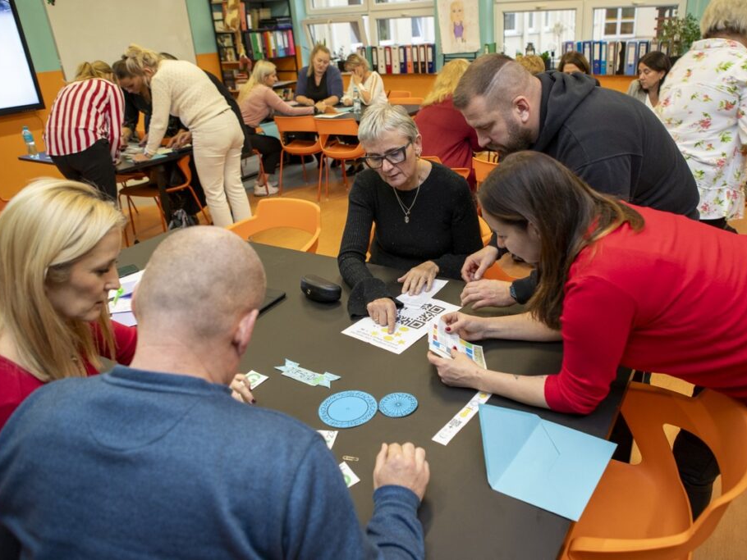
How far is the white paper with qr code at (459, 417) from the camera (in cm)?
126.4
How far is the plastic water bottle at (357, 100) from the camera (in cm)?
601.2
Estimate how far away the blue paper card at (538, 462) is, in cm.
113.5
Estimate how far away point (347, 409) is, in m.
1.31
